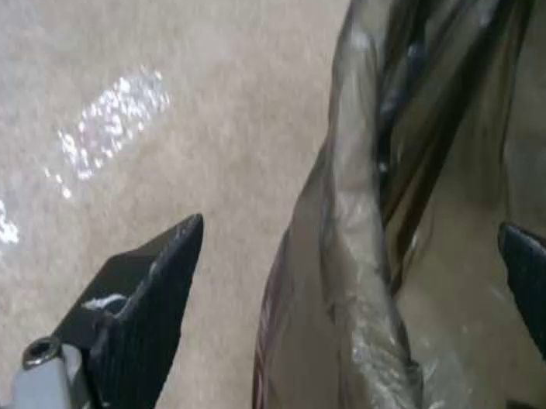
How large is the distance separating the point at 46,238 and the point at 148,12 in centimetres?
19.4

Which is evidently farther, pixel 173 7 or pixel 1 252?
pixel 173 7

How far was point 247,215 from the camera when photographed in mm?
332

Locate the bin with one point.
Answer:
(353, 280)

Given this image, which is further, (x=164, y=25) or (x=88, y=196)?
(x=164, y=25)

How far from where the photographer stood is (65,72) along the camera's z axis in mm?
349

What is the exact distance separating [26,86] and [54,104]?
0.03 metres

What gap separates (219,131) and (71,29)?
14.9 centimetres

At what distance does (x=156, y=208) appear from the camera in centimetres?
31.7

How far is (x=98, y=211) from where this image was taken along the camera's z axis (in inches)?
12.06

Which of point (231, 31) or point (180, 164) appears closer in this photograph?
point (180, 164)

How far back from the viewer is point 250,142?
36.2cm

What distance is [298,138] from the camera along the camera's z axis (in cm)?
37.6

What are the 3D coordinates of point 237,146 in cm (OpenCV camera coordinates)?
(-3.1, -3.9, 35.7)

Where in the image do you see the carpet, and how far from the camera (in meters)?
[167, 69], 0.372 meters

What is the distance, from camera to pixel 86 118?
33.6cm

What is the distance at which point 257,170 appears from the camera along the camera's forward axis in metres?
0.35

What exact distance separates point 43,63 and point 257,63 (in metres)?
0.19

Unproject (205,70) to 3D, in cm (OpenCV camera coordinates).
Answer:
(-6.4, -9.7, 38.1)
